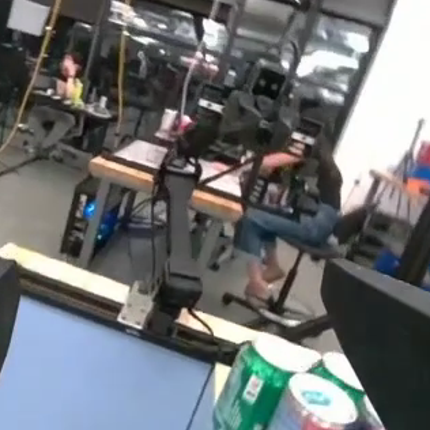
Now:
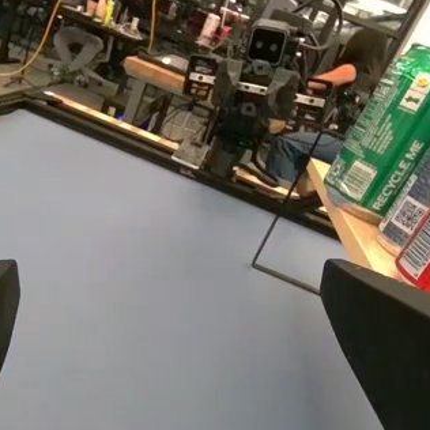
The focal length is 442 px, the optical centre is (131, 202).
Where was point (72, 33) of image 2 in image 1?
[45, 112]
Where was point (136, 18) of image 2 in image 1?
[104, 96]
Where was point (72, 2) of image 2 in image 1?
[42, 85]
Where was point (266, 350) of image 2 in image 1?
out of view
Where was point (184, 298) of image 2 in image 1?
out of view
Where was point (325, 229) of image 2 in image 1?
hidden
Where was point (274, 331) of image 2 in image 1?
out of view
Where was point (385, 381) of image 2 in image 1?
on the gripper
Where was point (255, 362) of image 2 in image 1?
out of view
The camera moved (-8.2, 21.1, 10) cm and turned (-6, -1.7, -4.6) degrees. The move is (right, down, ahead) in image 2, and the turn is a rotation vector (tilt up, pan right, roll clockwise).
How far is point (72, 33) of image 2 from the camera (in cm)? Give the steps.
Match in image 1: (45, 112)
Lens distortion: small
With the camera's turn undone = (45, 112) rotated by (6, 1.7, 4.6) degrees = (66, 57)
Parallax in y = 57 - 33 = 24 px
Pixels from centre = 57 - 202 = -145 px
Depth = (focal length * move down - pixels from centre * move ahead) / parallax = (442 * 21.1 - (-145) * 10) / 24 = (9326.2 - (-1450)) / 24 = 10776.2 / 24 = 449.0 cm
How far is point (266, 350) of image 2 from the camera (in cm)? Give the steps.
Match in image 1: out of view, so can't triangulate
Depth ~ 42.5 cm
